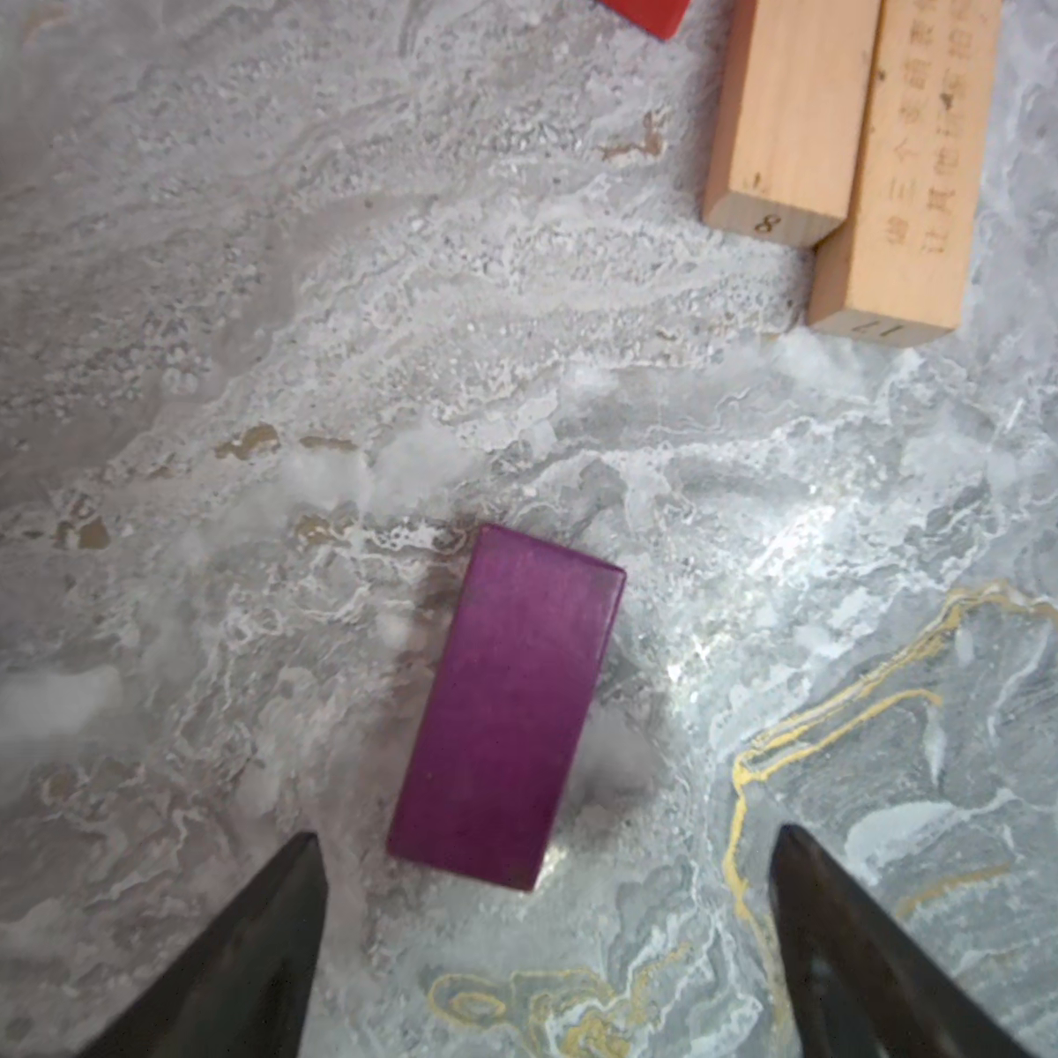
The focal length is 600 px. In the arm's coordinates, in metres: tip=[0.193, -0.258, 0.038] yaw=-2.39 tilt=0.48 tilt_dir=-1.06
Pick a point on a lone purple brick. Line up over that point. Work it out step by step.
Lone purple brick: at (507, 704)
Spot straight below the gripper: (542, 811)
Gap right in the image ≈ -0.007 m
Gap up in the image ≈ 0.019 m
Image right, in the arm's axes = (cos(yaw), sin(yaw)) = (cos(-2.39), sin(-2.39)) = (-0.731, -0.683)
Image up, in the arm's axes = (-sin(yaw), cos(yaw)) = (0.683, -0.731)
Move = gap right × image right + gap up × image up = -0.007 × (-0.731, -0.683) + 0.019 × (0.683, -0.731) = (0.018, -0.009) m
New position = tip + move = (0.193, -0.258) + (0.018, -0.009) = (0.211, -0.267) m
Distance to move = √(0.018² + (-0.009)²) = 0.02012 m
Lined up before the move (within 0.02 m)? 0.02012 ≥ 0.02, so no
